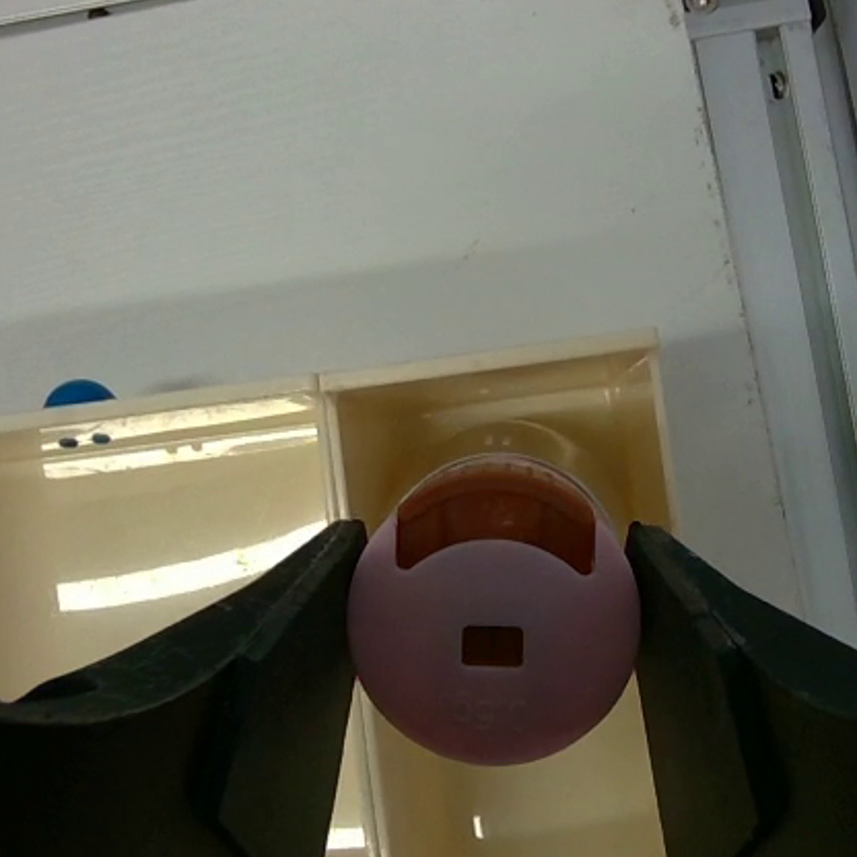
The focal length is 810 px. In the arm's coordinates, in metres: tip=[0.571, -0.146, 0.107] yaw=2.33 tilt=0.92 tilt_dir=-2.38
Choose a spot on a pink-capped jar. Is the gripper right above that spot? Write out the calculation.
Pink-capped jar: at (493, 660)
Where the gripper would land: (493, 538)
Error right in the image ≈ 0.000 m
Error up in the image ≈ -0.016 m
Image right, in the arm's axes = (cos(yaw), sin(yaw)) = (cos(2.33), sin(2.33)) = (-0.688, 0.725)
Image up, in the arm's axes = (-sin(yaw), cos(yaw)) = (-0.725, -0.688)
Move = error right * image right + error up * image up = 0.000 * (-0.688, 0.725) + (-0.016) * (-0.725, -0.688) = (0.012, 0.011) m
New position = tip + move = (0.571, -0.146) + (0.012, 0.011) = (0.583, -0.135) m
Length of the move = sqrt(0.012^2 + 0.011^2) = 0.016 m
Lined up (within 0.02 m)? 0.016 < 0.02, so yes
